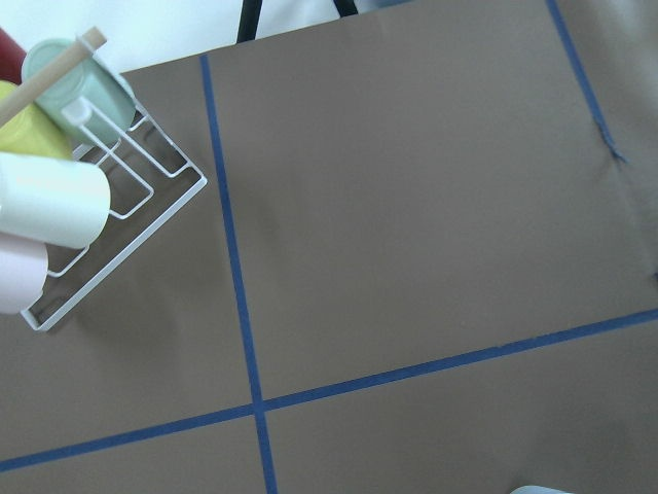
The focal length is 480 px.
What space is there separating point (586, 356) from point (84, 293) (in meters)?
0.49

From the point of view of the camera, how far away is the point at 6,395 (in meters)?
0.47

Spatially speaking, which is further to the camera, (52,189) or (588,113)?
(588,113)

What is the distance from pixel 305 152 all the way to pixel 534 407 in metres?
0.34

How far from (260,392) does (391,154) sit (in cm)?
27.6

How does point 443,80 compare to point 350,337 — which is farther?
point 443,80

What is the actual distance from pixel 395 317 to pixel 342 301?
0.176 feet

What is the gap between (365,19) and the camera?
55.1 cm

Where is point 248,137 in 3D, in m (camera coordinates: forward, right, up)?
(0.526, -0.089, 0.123)

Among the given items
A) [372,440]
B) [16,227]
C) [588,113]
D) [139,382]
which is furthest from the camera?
[588,113]

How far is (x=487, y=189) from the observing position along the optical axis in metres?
0.49

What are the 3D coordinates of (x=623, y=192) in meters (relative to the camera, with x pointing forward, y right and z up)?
(0.478, 0.295, 0.057)

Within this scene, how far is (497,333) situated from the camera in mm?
453

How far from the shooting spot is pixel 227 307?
1.575 feet

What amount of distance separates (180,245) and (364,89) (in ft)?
0.86

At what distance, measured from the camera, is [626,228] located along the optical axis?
0.47m

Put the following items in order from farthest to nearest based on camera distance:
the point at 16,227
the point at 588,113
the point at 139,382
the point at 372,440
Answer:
the point at 588,113 > the point at 139,382 > the point at 372,440 > the point at 16,227

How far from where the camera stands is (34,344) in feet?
1.59

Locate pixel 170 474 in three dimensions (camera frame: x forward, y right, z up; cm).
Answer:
(44.5, -14.8, -21.0)

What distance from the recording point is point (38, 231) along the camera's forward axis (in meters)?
0.39

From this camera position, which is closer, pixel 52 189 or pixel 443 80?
pixel 52 189

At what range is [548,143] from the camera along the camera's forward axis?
49.7cm

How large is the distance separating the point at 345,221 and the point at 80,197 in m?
0.24
